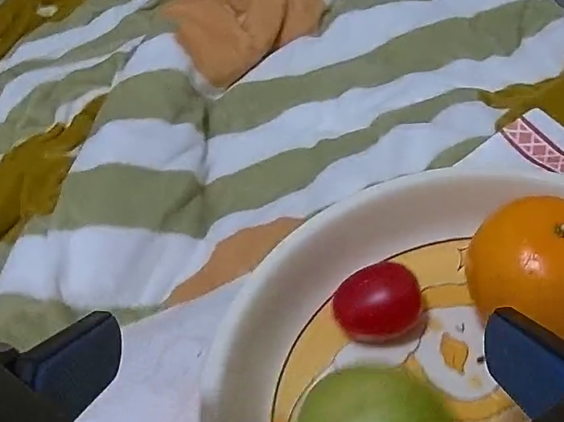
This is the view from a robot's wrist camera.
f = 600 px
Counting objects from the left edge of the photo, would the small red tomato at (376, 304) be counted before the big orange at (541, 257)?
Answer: yes
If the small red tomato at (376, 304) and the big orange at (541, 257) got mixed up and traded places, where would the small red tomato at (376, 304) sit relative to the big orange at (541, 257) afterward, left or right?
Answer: right
